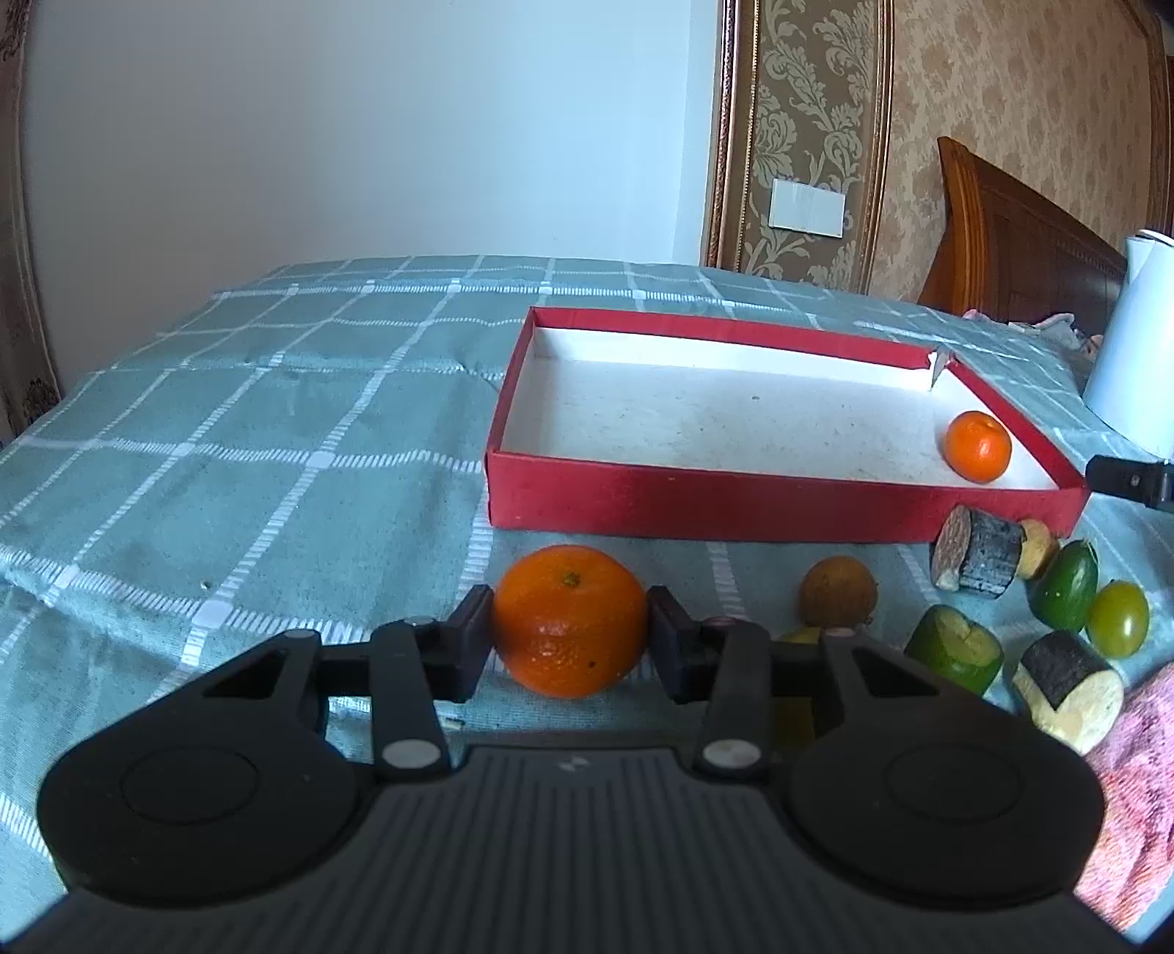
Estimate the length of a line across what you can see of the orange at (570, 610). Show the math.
Physical size ≈ 4.0 cm
Edge pixels: (570, 545), (570, 697)
Apparent size = 697 − 545 = 152 px
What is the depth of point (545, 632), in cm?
12.6
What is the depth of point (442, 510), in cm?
21.5
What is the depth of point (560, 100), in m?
0.74
